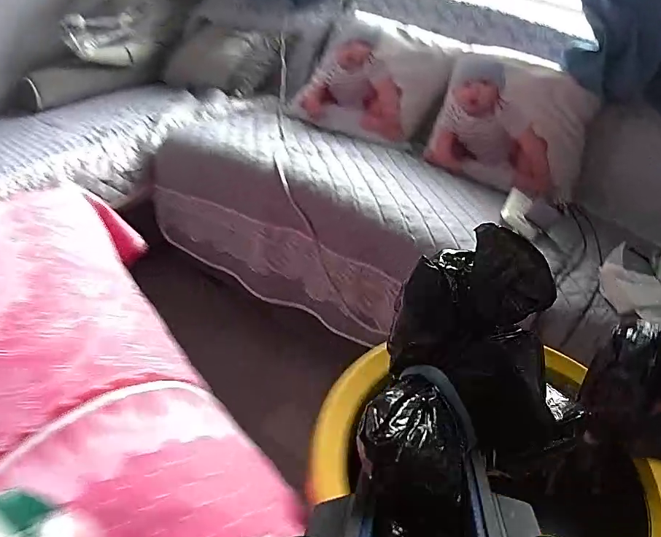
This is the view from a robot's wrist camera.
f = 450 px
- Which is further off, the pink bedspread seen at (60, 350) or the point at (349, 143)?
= point at (349, 143)
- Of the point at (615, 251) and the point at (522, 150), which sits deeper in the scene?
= point at (522, 150)
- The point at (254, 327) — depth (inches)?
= 44.0
